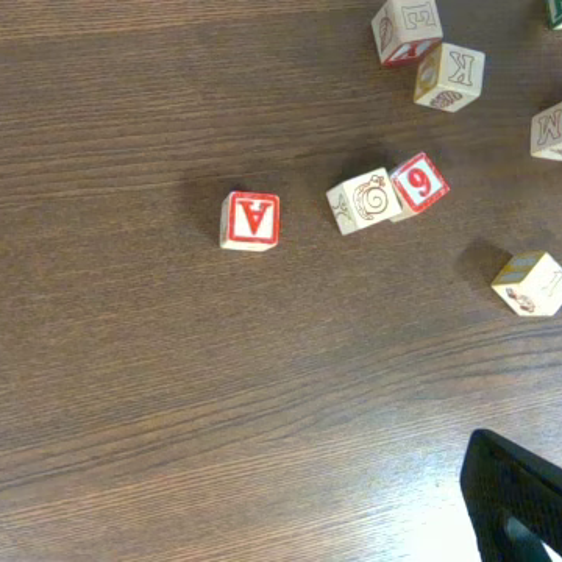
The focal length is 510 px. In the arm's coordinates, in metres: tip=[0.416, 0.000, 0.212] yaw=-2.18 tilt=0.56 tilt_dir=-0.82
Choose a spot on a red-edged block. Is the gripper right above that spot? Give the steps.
Red-edged block: pixel (250, 211)
Where the gripper would land: (169, 369)
Offset right in the image ≈ 0.044 m
Offset up in the image ≈ 0.093 m
Image right, in the arm's axes = (cos(yaw), sin(yaw)) = (cos(-2.18), sin(-2.18)) = (-0.572, -0.820)
Image up, in the arm's axes = (-sin(yaw), cos(yaw)) = (0.820, -0.572)
Move = offset right × image right + offset up × image up = 0.044 × (-0.572, -0.820) + 0.093 × (0.820, -0.572) = (0.051, -0.089) m
Goal = tip + move = (0.416, 0.000) + (0.051, -0.089) = (0.467, -0.089) m
Distance to move = √(0.051² + (-0.089)²) = 0.103 m
Lined up (within 0.02 m)? 0.103 ≥ 0.02, so no
